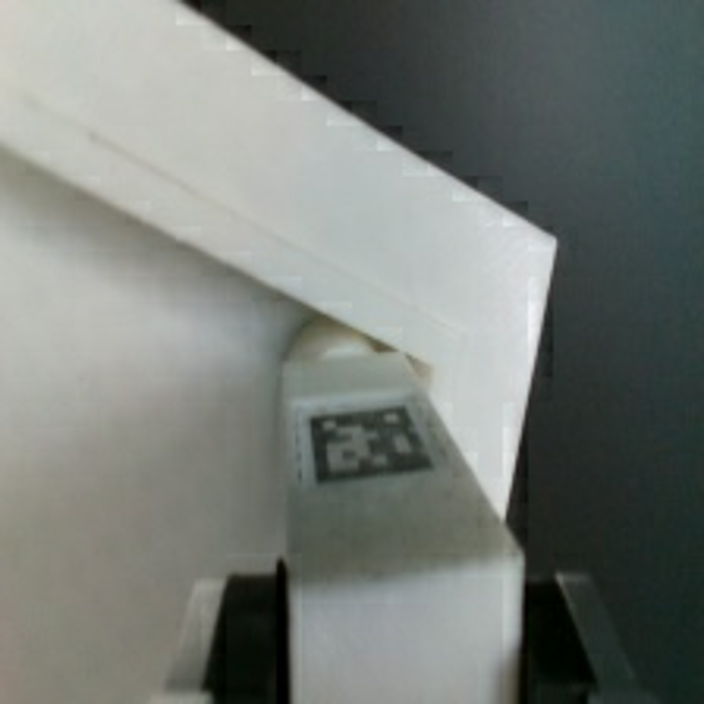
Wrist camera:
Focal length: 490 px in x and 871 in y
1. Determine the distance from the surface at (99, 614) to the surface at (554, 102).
about 6.3 inches
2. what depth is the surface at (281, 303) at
about 5.6 inches
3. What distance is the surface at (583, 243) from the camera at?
about 6.3 inches
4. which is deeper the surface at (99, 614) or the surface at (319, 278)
the surface at (99, 614)
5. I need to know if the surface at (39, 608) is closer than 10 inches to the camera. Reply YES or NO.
YES
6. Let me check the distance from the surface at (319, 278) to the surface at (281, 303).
about 1.1 inches
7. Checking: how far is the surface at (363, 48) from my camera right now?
about 5.5 inches
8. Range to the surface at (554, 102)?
about 6.0 inches
